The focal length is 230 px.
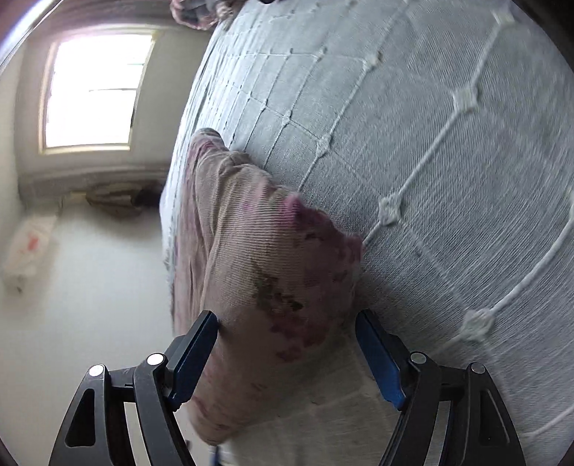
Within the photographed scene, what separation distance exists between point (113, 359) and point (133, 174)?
1887mm

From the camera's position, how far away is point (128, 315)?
4.695 ft

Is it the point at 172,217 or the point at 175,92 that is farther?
the point at 175,92

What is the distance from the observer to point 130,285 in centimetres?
163.5

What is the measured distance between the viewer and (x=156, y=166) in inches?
87.31

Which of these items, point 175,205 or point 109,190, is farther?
point 109,190

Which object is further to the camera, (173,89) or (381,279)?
(173,89)

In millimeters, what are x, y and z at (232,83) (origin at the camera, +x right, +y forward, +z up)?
(-110, 382, 310)

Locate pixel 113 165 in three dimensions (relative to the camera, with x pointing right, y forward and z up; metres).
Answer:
(-1.970, 1.947, 0.831)

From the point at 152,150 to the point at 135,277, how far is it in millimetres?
1400

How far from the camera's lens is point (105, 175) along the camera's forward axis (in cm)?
184.3

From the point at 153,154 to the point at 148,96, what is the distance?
70.0 centimetres

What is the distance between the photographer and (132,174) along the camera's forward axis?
6.657ft

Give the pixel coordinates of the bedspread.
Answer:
(432, 142)

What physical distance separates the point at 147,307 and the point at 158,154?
1666mm

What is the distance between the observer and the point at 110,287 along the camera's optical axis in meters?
1.503

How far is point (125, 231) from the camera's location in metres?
1.994

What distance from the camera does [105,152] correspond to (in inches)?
71.60
